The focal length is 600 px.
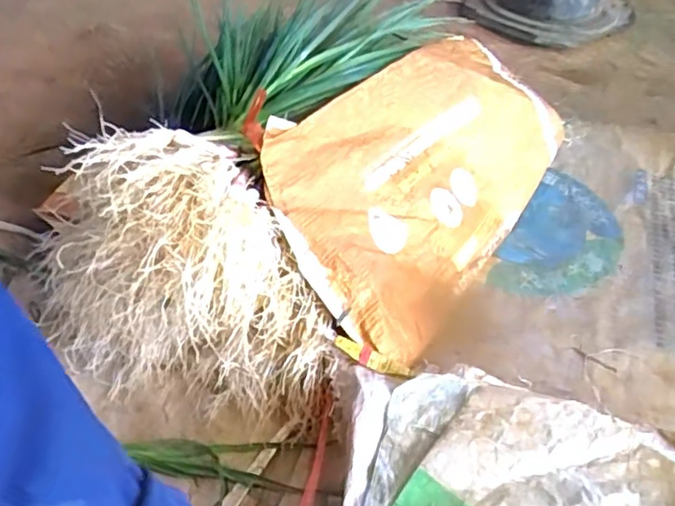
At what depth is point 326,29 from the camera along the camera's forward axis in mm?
719

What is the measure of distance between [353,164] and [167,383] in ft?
1.031

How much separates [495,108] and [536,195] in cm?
16.4

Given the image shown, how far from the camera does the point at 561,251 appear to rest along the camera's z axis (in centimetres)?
82.0

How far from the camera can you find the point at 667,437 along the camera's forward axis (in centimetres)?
57.7

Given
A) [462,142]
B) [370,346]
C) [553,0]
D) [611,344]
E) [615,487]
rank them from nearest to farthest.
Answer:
[615,487] → [370,346] → [611,344] → [462,142] → [553,0]

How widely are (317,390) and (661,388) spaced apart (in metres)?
0.389

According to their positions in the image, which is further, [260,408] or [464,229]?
[464,229]

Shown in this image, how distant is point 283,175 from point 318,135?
0.065 meters

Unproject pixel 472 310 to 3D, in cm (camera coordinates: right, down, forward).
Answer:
(16.2, 6.9, 71.6)

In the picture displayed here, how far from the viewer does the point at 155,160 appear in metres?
0.544

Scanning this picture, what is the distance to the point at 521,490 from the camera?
0.521 m

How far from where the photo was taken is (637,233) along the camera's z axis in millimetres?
859

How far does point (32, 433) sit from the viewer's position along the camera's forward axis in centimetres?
23.1

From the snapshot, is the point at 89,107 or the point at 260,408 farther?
the point at 89,107

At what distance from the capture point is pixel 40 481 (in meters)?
0.231

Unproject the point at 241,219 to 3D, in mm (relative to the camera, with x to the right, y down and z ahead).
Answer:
(-87, -30, 554)

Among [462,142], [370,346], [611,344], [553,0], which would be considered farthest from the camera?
[553,0]

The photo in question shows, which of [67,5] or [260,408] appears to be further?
[67,5]

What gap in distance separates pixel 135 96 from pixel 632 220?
32.38 inches

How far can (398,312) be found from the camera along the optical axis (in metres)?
0.633

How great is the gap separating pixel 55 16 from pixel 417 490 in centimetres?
118.5

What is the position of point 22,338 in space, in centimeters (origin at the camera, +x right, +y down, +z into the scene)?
(-11.7, 3.2, 23.0)
